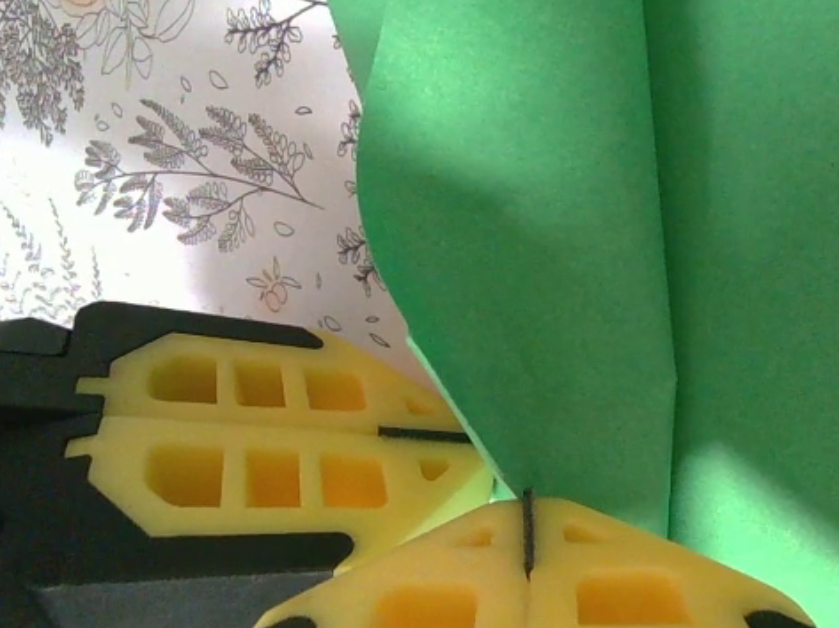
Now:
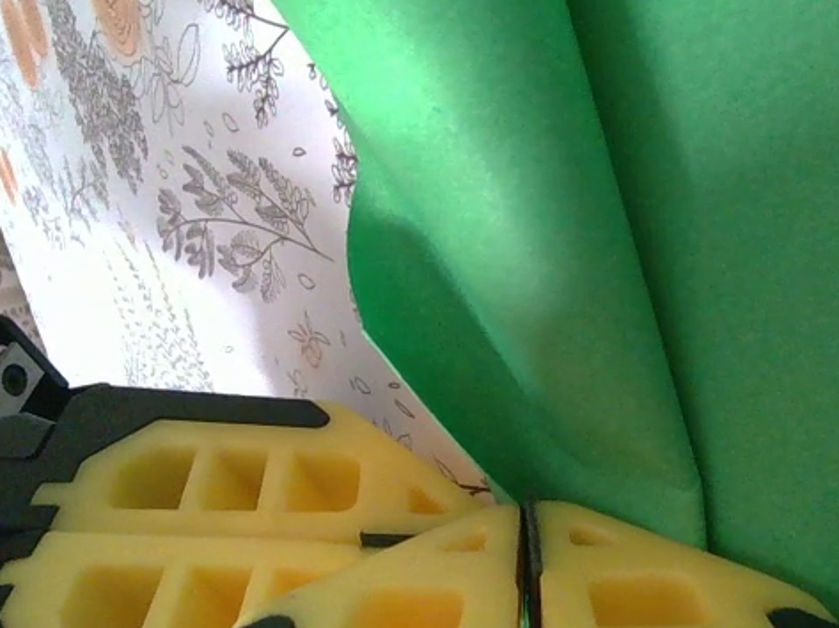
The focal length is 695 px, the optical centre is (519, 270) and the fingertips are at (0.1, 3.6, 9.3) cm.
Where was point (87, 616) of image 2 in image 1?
[168, 481]
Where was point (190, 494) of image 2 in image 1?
[223, 392]
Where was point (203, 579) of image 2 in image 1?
[260, 457]
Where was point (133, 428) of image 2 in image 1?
[150, 337]
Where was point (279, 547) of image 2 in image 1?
[315, 435]
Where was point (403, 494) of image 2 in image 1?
[401, 402]
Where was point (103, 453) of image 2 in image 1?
[129, 355]
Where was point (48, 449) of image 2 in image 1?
[74, 349]
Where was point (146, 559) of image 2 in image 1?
[204, 440]
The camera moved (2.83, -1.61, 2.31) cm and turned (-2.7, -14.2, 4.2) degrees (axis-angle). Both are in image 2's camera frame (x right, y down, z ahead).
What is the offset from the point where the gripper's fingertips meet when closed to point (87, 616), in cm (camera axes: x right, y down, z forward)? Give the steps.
Match in image 1: (168, 481)
Lens distortion: small
Without the rotation = (168, 481) rotated by (2.7, 14.2, -4.2) degrees = (380, 447)
Disparity in x = 380 - 87 = 293 px
Pixels from centre = 380 - 519 = -139 px
Depth = (focal length * move right - pixels from centre * move ahead) / disparity = (695 * 2.83 - (-139) * 2.31) / 293 = (1966.85 - (-321.09)) / 293 = 2287.94 / 293 = 7.8 cm
Right of the camera = (x - centre x) * depth / focal length = (87 - 519) * 7.8 / 695 = -4.8 cm
Down from the camera = (y - centre y) * depth / focal length = (616 - 270) * 7.8 / 695 = 3.9 cm
From the fingertips = (right, down, depth) - fingertips = (-4.8, 3.9, 7.8) - (0.1, 3.6, 9.3) = (-4.9, 0.3, -1.5) cm
Is that point where the fingertips would close? no
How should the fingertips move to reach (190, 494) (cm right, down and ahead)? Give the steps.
Match in image 1: (223, 392)
Lens distortion: small
Without the rotation = (223, 392) rotated by (2.7, 14.2, -4.2) degrees = (419, 365)
Disparity in x = 419 - 190 = 229 px
Pixels from centre = 419 - 519 = -100 px
Depth = (focal length * move right - pixels from centre * move ahead) / disparity = (695 * 2.83 - (-100) * 2.31) / 229 = (1966.85 - (-231)) / 229 = 2197.85 / 229 = 9.6 cm
Right of the camera = (x - centre x) * depth / focal length = (190 - 519) * 9.6 / 695 = -4.5 cm
Down from the camera = (y - centre y) * depth / focal length = (494 - 270) * 9.6 / 695 = 3.1 cm
From the fingertips = (right, down, depth) - fingertips = (-4.5, 3.1, 9.6) - (0.1, 3.6, 9.3) = (-4.6, -0.5, 0.3) cm
Is that point where the fingertips would close? maybe
